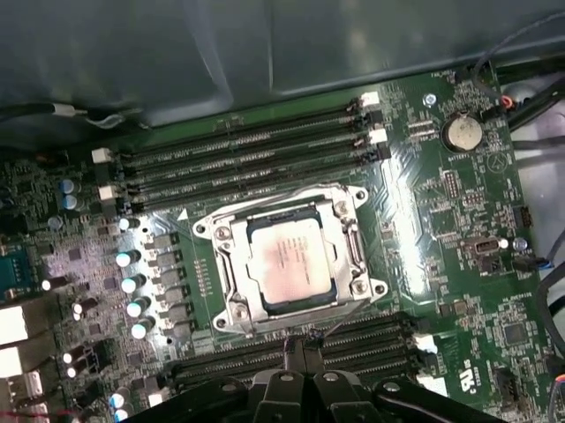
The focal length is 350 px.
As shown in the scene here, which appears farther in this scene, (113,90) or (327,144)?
(327,144)

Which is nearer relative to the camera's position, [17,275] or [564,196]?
[17,275]

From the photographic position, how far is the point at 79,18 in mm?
104

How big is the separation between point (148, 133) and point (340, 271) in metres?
0.138

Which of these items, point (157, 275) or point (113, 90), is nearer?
point (113, 90)

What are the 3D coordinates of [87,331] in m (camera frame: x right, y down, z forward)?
(-0.115, 0.068, 0.205)

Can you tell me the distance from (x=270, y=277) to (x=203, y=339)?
56 mm

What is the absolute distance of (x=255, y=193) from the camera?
0.674 ft

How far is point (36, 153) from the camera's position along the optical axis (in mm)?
187

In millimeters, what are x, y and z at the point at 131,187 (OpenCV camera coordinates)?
(-85, -17, 198)

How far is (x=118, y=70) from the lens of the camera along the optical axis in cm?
13.9

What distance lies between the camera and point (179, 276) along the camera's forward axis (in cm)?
20.0

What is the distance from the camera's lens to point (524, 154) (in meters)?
0.226

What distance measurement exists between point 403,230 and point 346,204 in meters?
0.040

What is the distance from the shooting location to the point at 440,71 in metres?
0.209

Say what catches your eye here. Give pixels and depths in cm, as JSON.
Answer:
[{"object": "cpu", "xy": [289, 261], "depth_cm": 19.8}]

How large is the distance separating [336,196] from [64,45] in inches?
5.69

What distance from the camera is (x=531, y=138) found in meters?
0.226
